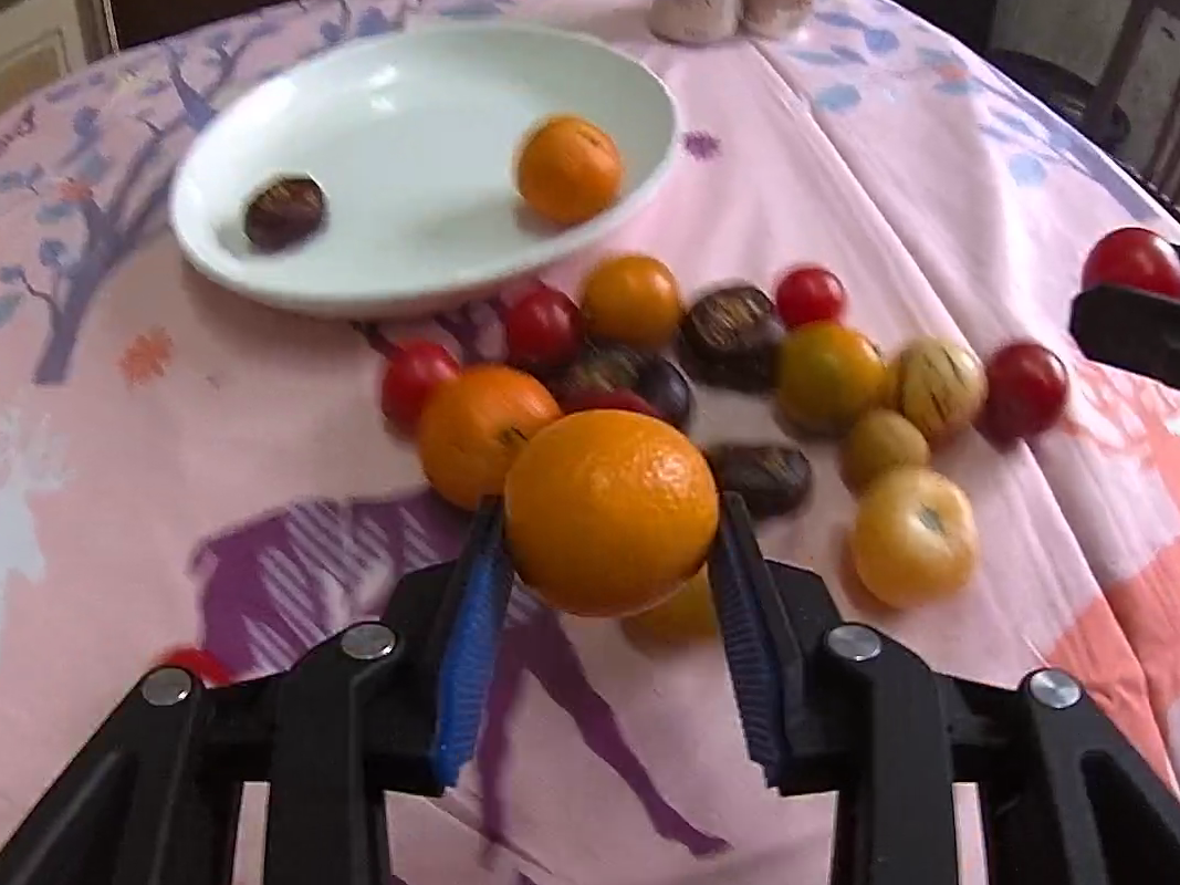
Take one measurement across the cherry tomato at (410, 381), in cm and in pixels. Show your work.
Actual span ≈ 3.1 cm
Opposite edges: (383, 413), (442, 345)
Span in pixels = √((442 − 383)² + (413 − 345)²) = 90 px
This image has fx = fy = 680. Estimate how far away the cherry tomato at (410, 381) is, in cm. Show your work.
Distance = focal length × actual span ÷ span in pixels = 680 × 3.1 ÷ 90 = 23.4 cm
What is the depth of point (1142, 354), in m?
0.111
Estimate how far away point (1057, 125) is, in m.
0.388
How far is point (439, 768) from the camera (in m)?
0.061
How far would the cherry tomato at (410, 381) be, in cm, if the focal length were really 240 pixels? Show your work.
Distance = focal length × actual span ÷ span in pixels = 240 × 3.1 ÷ 90 = 8.3 cm
